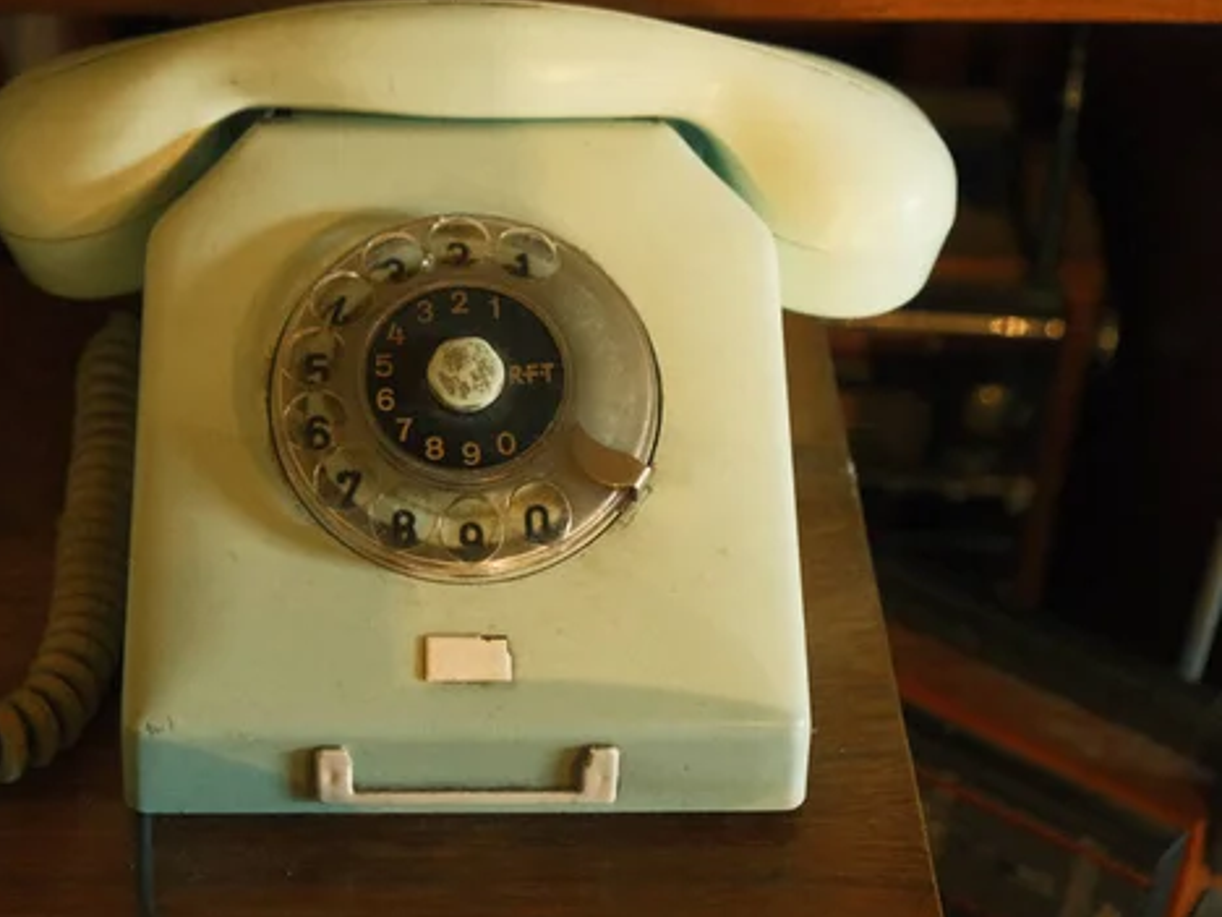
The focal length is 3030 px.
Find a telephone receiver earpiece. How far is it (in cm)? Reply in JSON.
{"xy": [471, 64], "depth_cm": 69.4}
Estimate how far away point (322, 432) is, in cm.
69.0
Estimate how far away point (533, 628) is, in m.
0.68
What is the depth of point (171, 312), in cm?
70.4
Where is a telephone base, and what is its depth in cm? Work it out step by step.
Position in the image: (515, 654)
Opposite edges: (369, 121), (531, 811)
Span in the image = √((531 − 369)² + (811 − 121)²) = 709 px
Physical span ≈ 16.0 cm
Depth = focal length × physical span / span in the image = 3030 × 16.0 / 709 = 68.4 cm
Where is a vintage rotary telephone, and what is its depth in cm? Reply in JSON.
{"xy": [398, 408], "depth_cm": 68.9}
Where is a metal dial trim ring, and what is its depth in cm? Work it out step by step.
Position in the image: (463, 398)
Opposite edges: (270, 377), (656, 419)
Span in the image = √((656 − 270)² + (419 − 377)²) = 388 px
Physical span ≈ 8.9 cm
Depth = focal length × physical span / span in the image = 3030 × 8.9 / 388 = 69.5 cm
